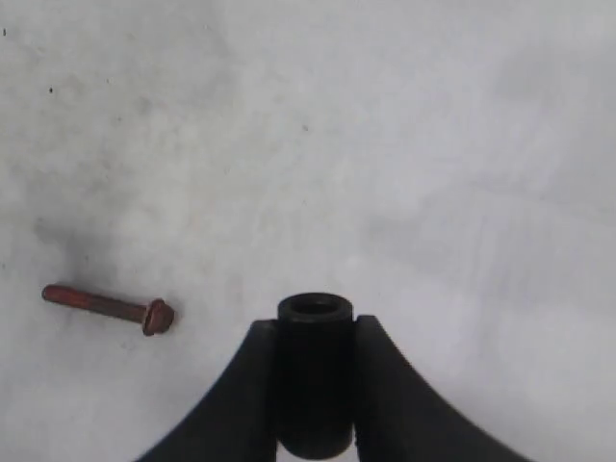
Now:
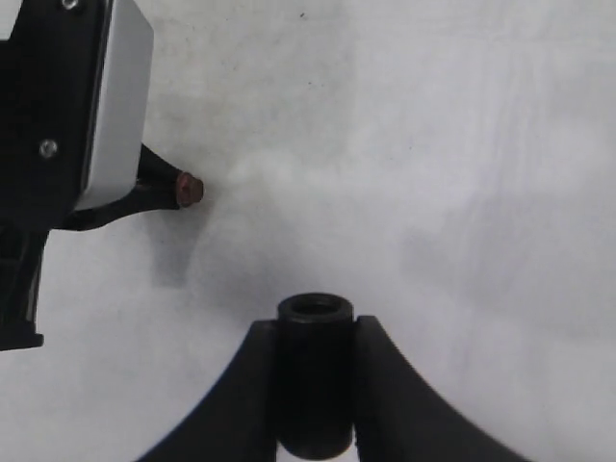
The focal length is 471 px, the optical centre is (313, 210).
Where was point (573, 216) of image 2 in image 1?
[555, 421]
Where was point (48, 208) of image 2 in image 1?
moved
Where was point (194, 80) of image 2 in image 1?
[182, 189]
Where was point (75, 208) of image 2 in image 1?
moved
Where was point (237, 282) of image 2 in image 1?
hidden
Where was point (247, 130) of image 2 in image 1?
[235, 260]
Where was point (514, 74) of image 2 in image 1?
[526, 264]
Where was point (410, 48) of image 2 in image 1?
[425, 210]
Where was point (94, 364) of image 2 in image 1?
out of view
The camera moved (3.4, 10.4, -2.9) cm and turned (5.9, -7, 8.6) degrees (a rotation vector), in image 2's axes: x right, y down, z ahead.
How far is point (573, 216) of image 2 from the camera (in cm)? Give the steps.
Same point in image 1: (555, 421)
Lens distortion: small
With the camera's turn undone = (555, 421) rotated by (-5.9, 7, -8.6) degrees = (686, 453)
Parallax in y = 453 - 216 = 237 px
Pixels from centre = 453 - 210 = 243 px
Depth = (focal length * move down - pixels from centre * move ahead) / parallax = (471 * 10.4 - 243 * (-2.9)) / 237 = (4898.4 - (-704.7)) / 237 = 5603.1 / 237 = 23.6 cm
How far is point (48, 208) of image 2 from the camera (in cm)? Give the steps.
Same point in image 1: it moved, so can't triangulate
Estimated depth ~ 13.3 cm
